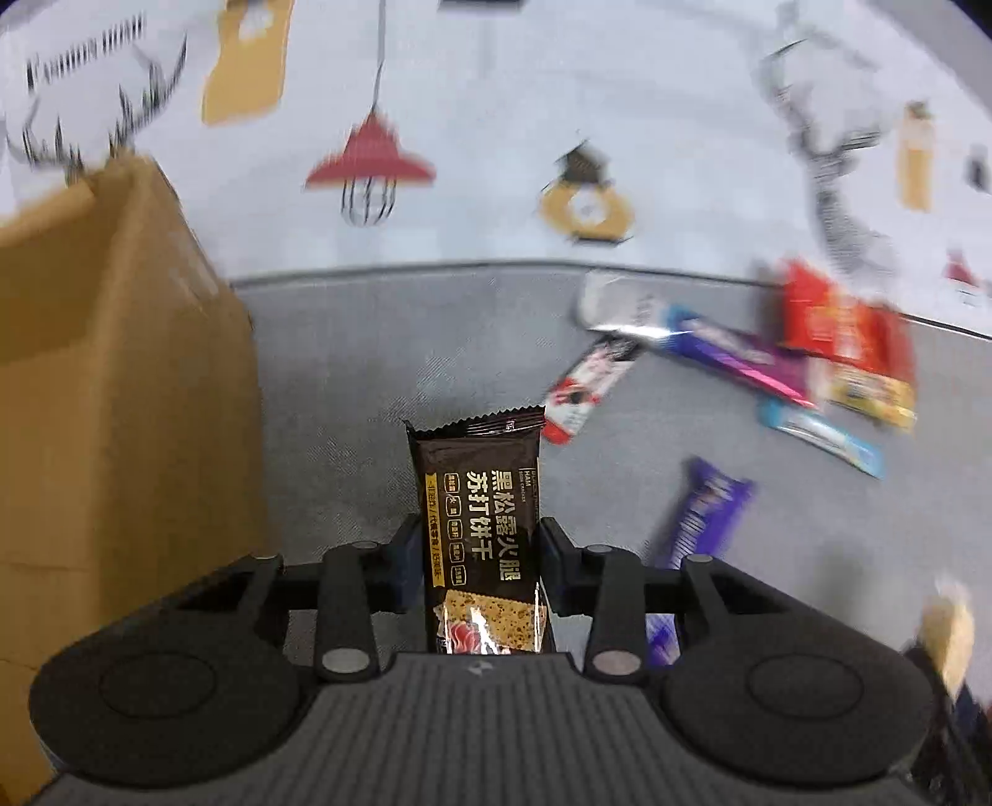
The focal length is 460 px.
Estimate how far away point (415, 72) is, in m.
0.23
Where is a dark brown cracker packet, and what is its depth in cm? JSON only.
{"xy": [478, 496], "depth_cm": 14.5}
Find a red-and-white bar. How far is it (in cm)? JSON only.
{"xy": [589, 387], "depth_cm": 22.6}
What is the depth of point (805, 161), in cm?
26.3
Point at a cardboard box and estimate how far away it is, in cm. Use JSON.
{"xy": [118, 397], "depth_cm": 9.2}
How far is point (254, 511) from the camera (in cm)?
18.6
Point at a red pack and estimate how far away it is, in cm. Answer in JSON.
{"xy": [836, 316], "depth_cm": 23.2}
